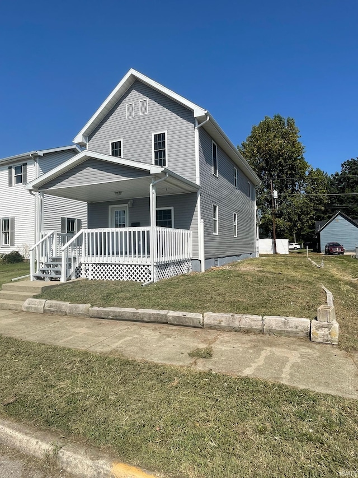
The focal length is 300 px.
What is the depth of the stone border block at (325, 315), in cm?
444.9
